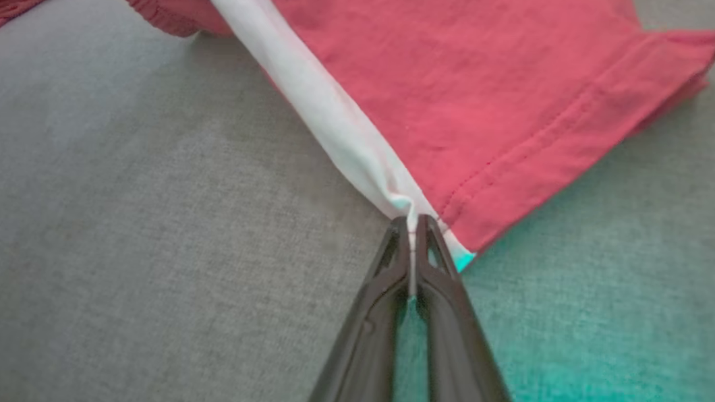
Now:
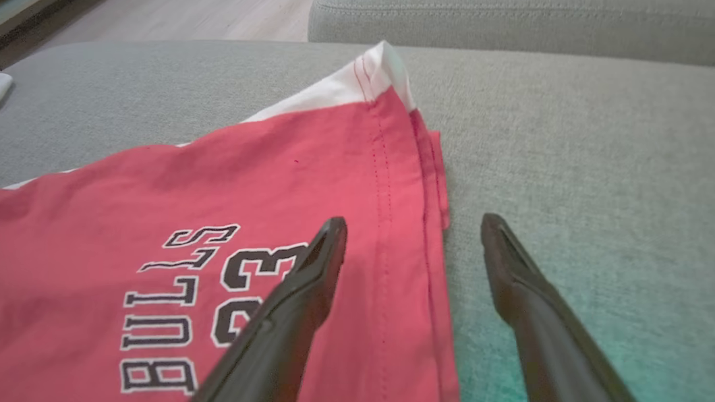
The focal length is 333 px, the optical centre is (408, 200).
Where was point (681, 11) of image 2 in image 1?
out of view
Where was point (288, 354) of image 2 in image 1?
on the gripper
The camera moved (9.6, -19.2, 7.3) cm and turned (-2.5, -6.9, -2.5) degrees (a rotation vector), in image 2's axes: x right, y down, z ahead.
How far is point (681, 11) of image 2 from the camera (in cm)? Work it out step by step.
Same point in image 1: out of view, so can't triangulate
Depth: about 27.8 cm
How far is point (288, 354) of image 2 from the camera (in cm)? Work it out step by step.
Same point in image 1: it moves with the camera, so can't triangulate
Depth: about 6.7 cm
